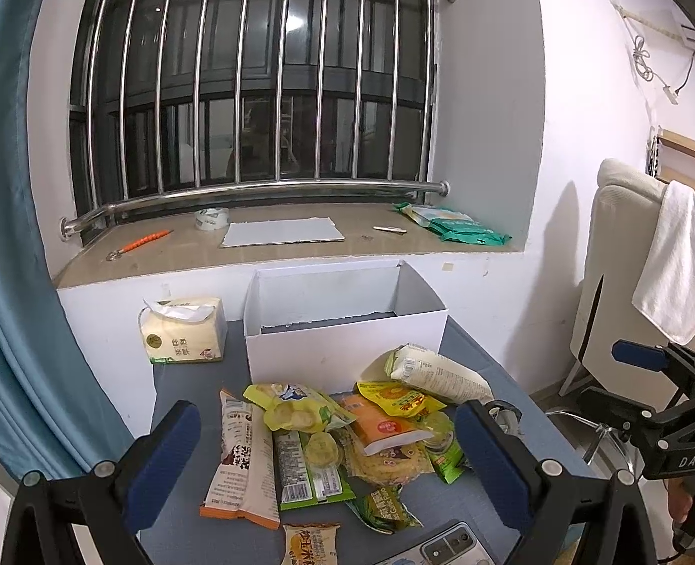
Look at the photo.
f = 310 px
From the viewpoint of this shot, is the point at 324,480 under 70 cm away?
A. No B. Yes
B.
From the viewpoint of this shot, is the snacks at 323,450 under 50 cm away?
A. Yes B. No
A.
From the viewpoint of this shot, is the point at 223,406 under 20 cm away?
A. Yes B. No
B.
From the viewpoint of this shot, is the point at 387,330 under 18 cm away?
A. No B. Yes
A.
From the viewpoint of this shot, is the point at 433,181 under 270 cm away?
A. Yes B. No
A.
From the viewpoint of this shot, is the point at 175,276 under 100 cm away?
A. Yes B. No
A.
